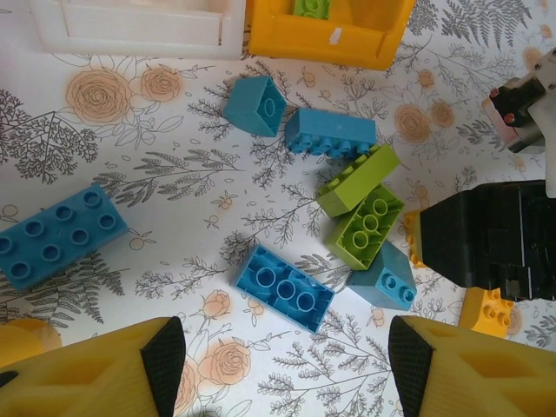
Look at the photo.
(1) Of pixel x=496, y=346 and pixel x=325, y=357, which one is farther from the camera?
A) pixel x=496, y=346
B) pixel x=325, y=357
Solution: B)
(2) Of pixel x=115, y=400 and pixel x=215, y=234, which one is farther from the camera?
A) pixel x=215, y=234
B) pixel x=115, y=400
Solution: A)
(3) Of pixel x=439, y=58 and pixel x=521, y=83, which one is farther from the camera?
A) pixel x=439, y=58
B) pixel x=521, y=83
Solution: A)
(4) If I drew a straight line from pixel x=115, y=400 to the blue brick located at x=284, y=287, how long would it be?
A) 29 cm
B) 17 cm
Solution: B)
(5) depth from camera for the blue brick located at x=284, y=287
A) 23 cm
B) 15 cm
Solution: A)
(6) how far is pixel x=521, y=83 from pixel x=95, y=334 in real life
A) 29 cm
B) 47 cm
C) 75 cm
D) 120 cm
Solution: A)
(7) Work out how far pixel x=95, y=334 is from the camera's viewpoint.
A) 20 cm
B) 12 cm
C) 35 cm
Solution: A)
